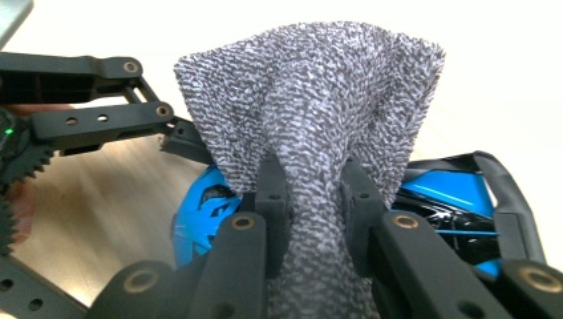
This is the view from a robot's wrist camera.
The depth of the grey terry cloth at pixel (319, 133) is 8 centimeters.
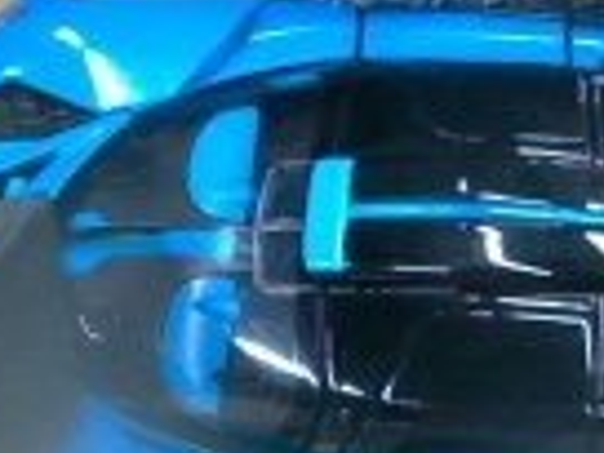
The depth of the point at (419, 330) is 10 centimeters.
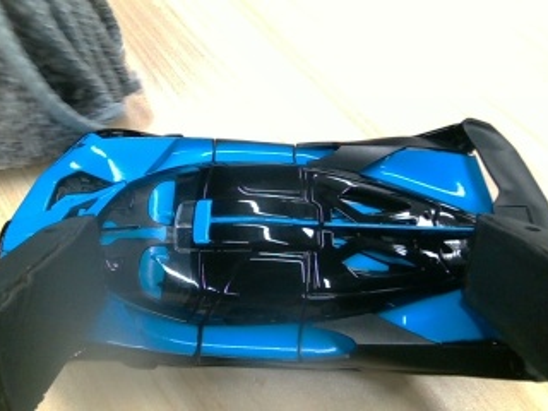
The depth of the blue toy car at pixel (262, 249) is 9 centimeters.
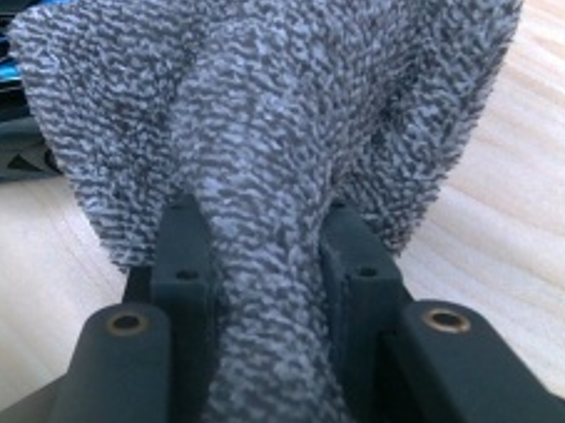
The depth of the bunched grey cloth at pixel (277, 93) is 8 centimeters.
